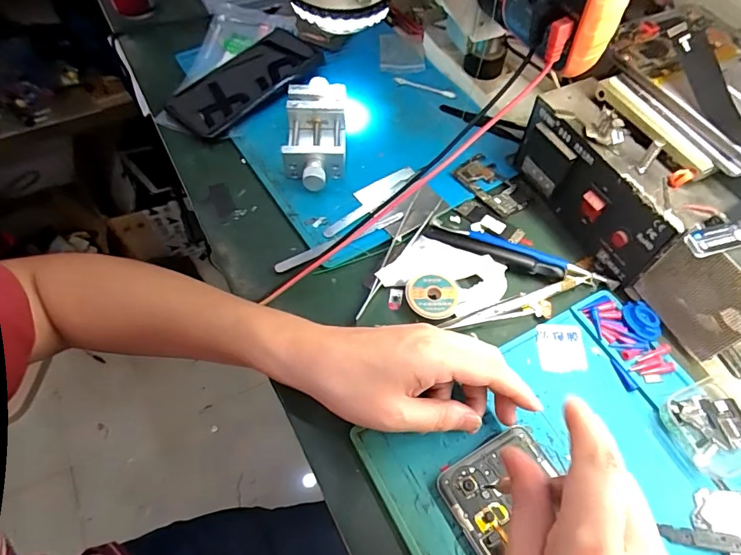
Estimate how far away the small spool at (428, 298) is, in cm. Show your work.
Edges: (405, 298), (458, 298)
Real size ≈ 4.4 cm
Apparent size = 458 - 405 = 53 px
Focal length ≈ 450 px
Distance = focal length · real size / apparent size = 450 · 4.4 / 53 = 37.4 cm
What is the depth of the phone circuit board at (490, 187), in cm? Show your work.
Edges: (463, 163), (521, 211)
Real size ≈ 7.3 cm
Apparent size = √((521 - 463)² + (211 - 163)²) = 75 px
Distance = focal length · real size / apparent size = 450 · 7.3 / 75 = 43.8 cm
